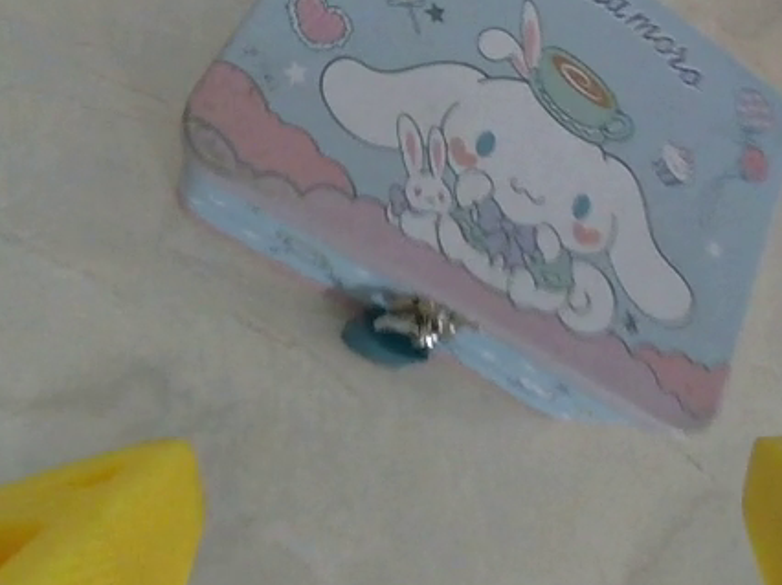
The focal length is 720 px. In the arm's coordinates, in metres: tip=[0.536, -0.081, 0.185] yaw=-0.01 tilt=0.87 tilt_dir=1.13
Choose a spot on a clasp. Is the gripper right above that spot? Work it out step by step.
Clasp: pixel (424, 321)
Going straight down, the gripper lands at: (251, 455)
Gap right in the picture ≈ 0.039 m
Gap up in the picture ≈ 0.037 m
Picture right, in the arm's axes = (cos(yaw), sin(yaw)) = (cos(-0.01), sin(-0.01)) = (1.000, -0.010)
Picture up, in the arm's axes = (-sin(yaw), cos(yaw)) = (0.010, 1.000)
Move = gap right × picture right + gap up × picture up = 0.039 × (1.000, -0.010) + 0.037 × (0.010, 1.000) = (0.039, 0.037) m
Target = tip + move = (0.536, -0.081) + (0.039, 0.037) = (0.575, -0.044) m
Length of the move = √(0.039² + 0.037²) = 0.054 m
Lined up (within 0.02 m)? 0.054 ≥ 0.02, so no
